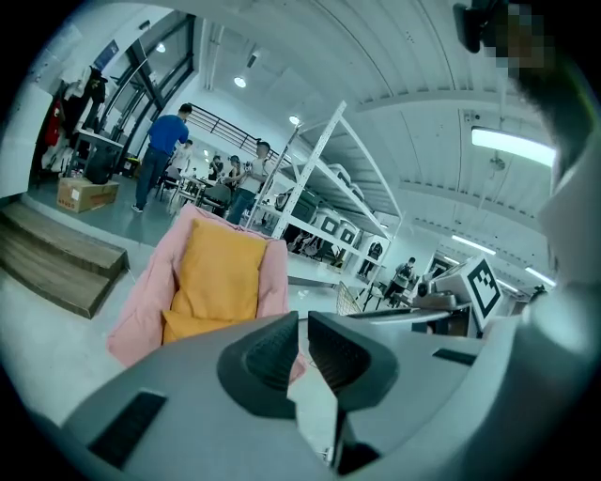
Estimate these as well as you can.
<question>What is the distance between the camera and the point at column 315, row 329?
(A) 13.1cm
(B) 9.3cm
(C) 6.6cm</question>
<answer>B</answer>
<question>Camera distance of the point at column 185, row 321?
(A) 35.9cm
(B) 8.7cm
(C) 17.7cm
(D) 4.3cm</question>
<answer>A</answer>
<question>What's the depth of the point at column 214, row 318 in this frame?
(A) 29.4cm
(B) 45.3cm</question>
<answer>B</answer>
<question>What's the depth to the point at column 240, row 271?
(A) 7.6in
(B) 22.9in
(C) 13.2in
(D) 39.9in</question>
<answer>B</answer>
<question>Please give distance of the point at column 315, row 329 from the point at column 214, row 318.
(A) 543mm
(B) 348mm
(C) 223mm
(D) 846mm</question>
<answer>A</answer>
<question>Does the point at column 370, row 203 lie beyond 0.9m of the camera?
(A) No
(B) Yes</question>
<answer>B</answer>
